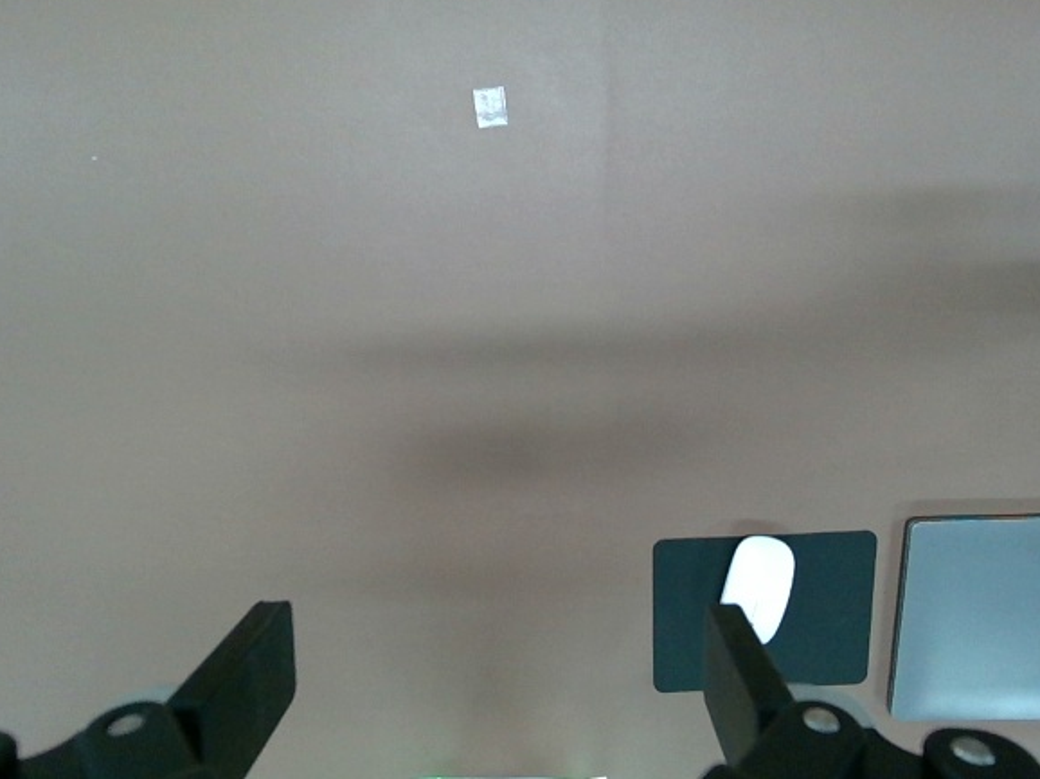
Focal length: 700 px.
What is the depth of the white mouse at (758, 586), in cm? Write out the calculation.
True size: about 5.9 cm
Edges: (728, 576), (788, 596)
Size in pixels = sqrt((788 - 728)^2 + (596 - 576)^2) = 63 px
Distance from the camera = focal length * true size / size in pixels = 700 * 5.9 / 63 = 65.6 cm
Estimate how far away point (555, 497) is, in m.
0.628
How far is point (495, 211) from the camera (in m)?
0.573
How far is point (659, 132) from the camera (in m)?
0.559
